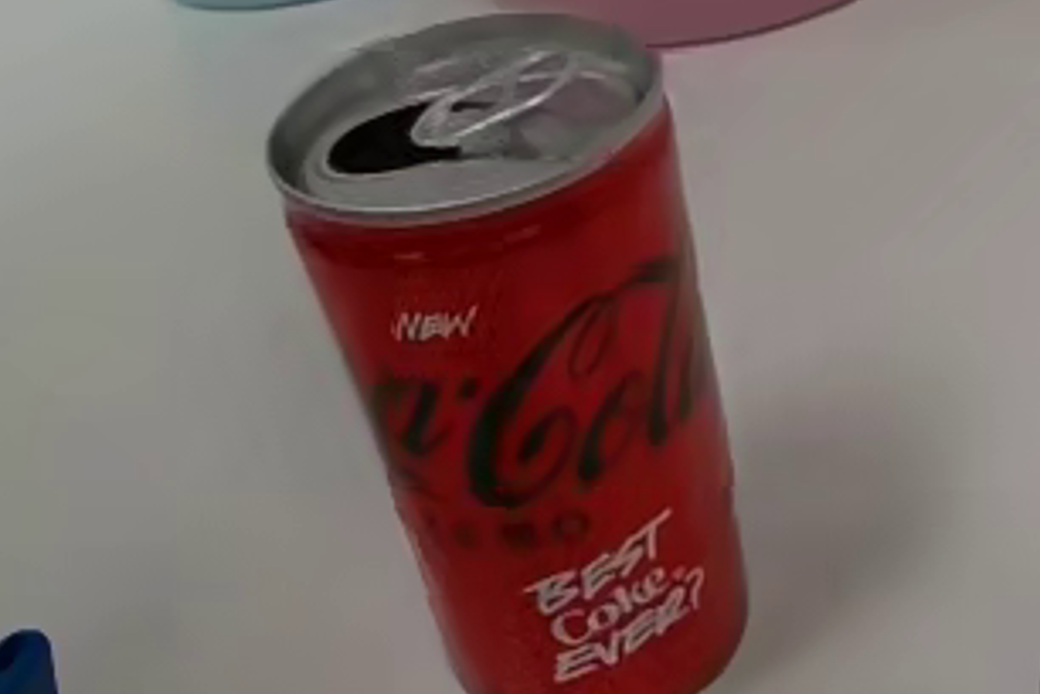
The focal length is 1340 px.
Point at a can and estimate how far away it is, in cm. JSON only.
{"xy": [508, 273], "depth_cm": 15.8}
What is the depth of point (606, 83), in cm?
17.0
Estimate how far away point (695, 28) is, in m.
0.395
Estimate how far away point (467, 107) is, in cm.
17.6
